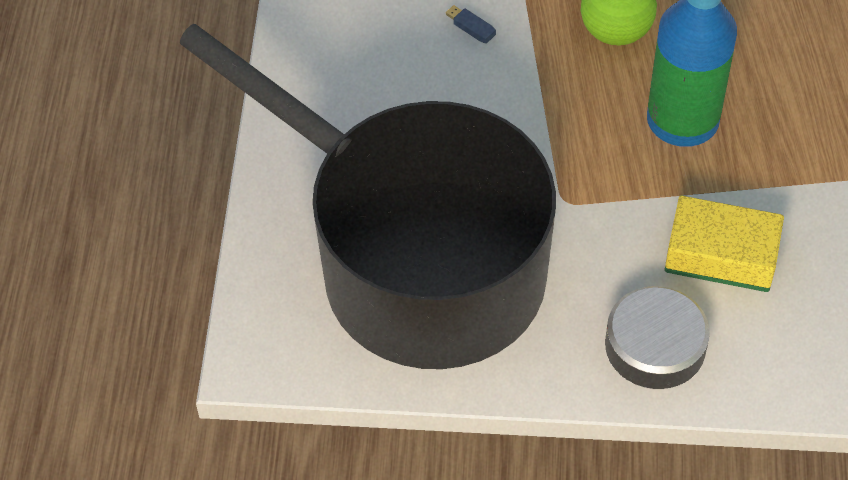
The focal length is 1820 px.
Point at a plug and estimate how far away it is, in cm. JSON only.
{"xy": [471, 24], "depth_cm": 173.0}
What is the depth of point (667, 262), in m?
1.568
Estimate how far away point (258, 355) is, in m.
1.541
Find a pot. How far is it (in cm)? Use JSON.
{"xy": [420, 221], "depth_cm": 161.1}
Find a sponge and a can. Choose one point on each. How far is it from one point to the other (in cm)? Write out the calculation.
Sponge: pixel (724, 243), depth: about 155.3 cm
Can: pixel (657, 337), depth: about 150.4 cm
Difference across the image: about 10.0 cm
Depth difference = 155.3 - 150.4 = 4.9 cm
Straight-line distance = sqrt(difference across the image^2 + depth difference^2) = sqrt(10.0^2 + 4.9^2) = 11.1 cm
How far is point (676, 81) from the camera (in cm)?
158.6
